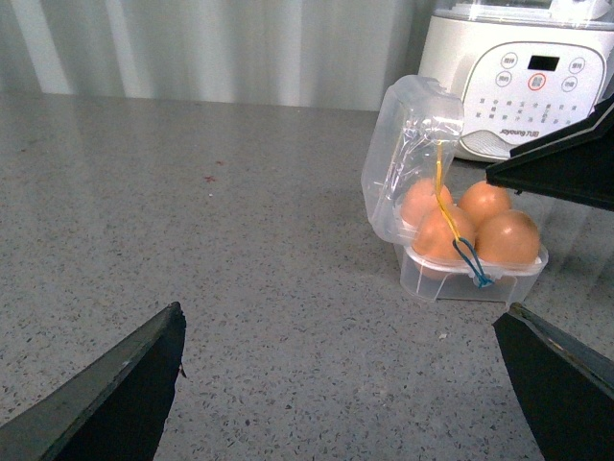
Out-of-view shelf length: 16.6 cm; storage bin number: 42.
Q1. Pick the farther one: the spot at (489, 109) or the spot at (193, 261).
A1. the spot at (489, 109)

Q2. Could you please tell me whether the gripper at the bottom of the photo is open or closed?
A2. It is open.

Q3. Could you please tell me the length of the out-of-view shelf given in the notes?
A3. 16.6 cm

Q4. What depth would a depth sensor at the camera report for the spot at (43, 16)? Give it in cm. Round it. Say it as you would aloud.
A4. sixty-six centimetres

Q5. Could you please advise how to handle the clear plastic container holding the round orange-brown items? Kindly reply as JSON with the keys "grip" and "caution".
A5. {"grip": "Hold the base gently from both sides and keep it level", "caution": "Avoid squeezing hard or tipping it, as the round items could be damaged or roll out"}

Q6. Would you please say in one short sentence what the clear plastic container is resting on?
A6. The clear plastic container is resting on a grey speckled surface.

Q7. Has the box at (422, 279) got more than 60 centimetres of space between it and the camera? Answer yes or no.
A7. no

